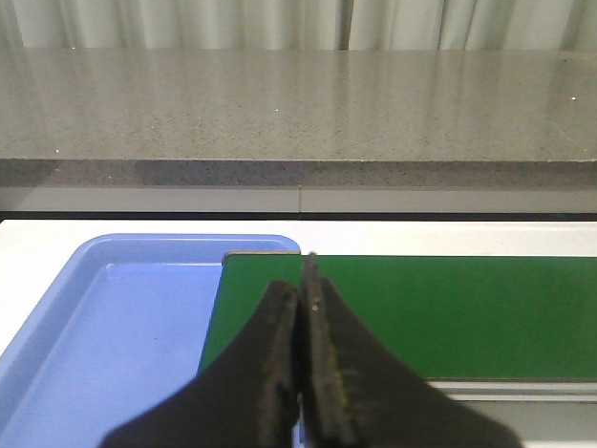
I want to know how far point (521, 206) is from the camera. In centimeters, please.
Its depth is about 63.7 cm.

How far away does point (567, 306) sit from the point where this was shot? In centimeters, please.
About 40.8 cm.

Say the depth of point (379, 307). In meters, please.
Roughly 0.411 m from the viewpoint.

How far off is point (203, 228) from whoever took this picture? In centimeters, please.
It's 62.8 cm away.

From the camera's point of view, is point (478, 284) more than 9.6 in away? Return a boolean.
true

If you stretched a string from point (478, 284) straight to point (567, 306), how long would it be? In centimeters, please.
I'd say 7.2 cm.

